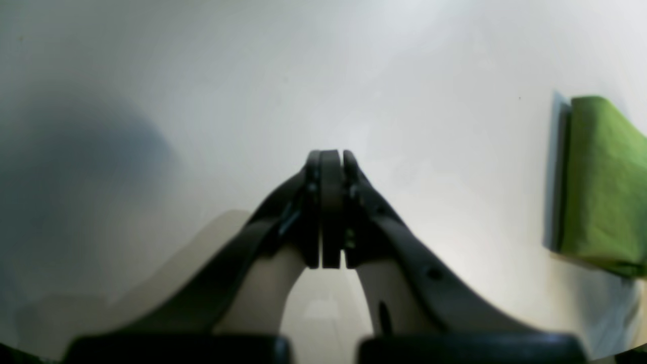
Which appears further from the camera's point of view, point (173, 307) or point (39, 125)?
point (39, 125)

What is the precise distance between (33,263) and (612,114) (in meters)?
0.477

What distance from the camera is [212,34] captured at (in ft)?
0.618

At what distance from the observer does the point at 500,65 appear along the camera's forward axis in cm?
26.0

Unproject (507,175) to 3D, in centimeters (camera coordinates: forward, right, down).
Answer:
(24.9, 16.3, -0.9)

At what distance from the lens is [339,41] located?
0.219m

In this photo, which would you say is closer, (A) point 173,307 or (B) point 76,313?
(A) point 173,307

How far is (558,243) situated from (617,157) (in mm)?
107

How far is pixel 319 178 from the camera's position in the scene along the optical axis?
104mm

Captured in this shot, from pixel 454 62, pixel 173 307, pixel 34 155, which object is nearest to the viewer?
pixel 173 307

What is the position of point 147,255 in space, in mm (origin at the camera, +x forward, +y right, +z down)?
(167, -111, 43)

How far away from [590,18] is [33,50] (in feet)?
1.660

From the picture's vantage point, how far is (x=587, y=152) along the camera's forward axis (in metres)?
0.263

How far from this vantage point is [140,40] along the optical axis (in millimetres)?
175

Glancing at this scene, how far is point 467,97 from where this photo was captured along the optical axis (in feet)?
0.809

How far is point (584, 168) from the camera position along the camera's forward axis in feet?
0.856

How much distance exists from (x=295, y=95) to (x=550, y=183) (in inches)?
9.97

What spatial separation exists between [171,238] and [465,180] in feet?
0.755

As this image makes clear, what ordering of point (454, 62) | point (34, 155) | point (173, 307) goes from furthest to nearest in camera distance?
1. point (454, 62)
2. point (34, 155)
3. point (173, 307)

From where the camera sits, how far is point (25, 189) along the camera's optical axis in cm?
15.0

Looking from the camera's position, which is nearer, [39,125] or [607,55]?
[39,125]

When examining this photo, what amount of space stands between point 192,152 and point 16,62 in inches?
4.11

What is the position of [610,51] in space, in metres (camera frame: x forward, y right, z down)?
(0.313, 0.329, -0.156)
